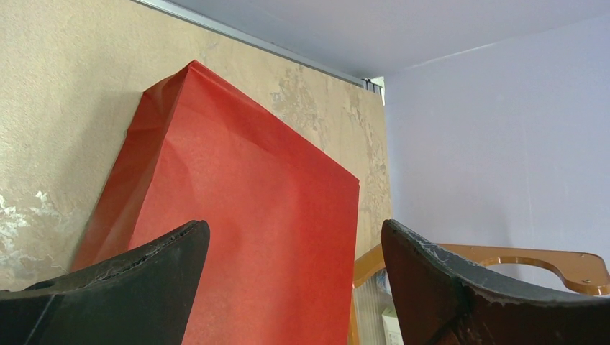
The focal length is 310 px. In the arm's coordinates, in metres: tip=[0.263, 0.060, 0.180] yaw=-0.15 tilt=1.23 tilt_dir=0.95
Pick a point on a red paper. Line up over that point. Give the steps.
Red paper: pixel (214, 164)
Going straight down, the gripper lands at: (136, 223)
Gap right in the picture ~ 0.011 m
Gap up in the picture ~ 0.041 m
Picture right, in the arm's axes = (cos(yaw), sin(yaw)) = (cos(-0.15), sin(-0.15)) = (0.989, -0.149)
Picture up, in the arm's axes = (-sin(yaw), cos(yaw)) = (0.149, 0.989)
Move = gap right * picture right + gap up * picture up = 0.011 * (0.989, -0.149) + 0.041 * (0.149, 0.989) = (0.017, 0.039) m
Goal = tip + move = (0.263, 0.060) + (0.017, 0.039) = (0.280, 0.099) m
Length of the move = sqrt(0.017**2 + 0.039**2) = 0.043 m
Lined up before the move (within 0.02 m)? 0.043 >= 0.02, so no
